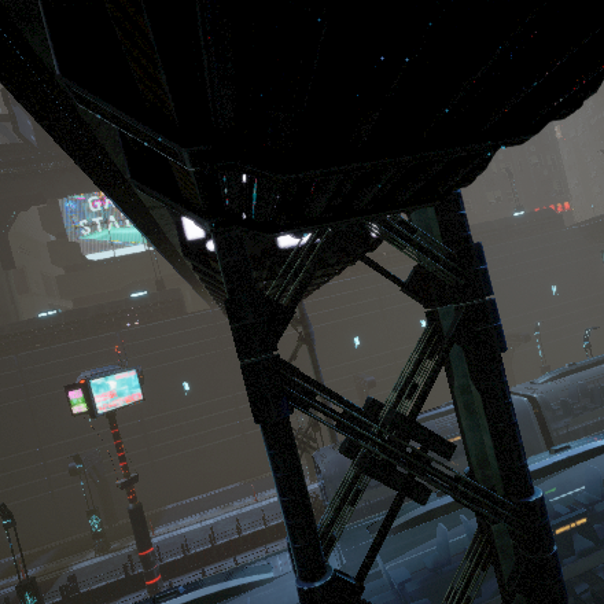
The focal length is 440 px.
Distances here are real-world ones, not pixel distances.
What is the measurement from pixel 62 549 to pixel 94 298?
847 inches

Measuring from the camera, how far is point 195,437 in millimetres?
30147

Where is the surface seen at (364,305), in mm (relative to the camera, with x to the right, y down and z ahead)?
(4782, 310, 32472)

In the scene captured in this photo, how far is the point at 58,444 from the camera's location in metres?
29.1

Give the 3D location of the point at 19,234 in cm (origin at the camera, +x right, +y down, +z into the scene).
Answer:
(-2577, -614, 4412)

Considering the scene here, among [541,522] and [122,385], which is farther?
[122,385]

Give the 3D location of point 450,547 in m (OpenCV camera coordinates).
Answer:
(3.44, 5.65, 9.55)

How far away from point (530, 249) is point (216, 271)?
34782 mm

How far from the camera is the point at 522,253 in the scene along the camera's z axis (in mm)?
34550

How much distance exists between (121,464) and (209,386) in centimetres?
1251

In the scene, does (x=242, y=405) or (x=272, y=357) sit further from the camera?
(x=242, y=405)

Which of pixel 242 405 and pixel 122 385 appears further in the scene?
pixel 242 405

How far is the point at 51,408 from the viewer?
29.5 metres

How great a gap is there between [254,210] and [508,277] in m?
35.4

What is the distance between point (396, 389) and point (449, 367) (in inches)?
30.8

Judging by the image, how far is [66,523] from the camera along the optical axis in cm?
2893

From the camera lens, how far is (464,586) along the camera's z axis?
5.64 meters

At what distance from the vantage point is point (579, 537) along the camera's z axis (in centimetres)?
899

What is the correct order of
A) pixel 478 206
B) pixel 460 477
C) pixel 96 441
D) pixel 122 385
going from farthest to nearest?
pixel 478 206 > pixel 96 441 > pixel 122 385 > pixel 460 477

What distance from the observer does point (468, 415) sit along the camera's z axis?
557cm

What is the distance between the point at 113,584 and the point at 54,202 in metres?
33.9

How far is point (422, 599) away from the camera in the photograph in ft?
28.3

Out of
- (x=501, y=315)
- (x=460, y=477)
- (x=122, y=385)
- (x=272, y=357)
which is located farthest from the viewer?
(x=501, y=315)
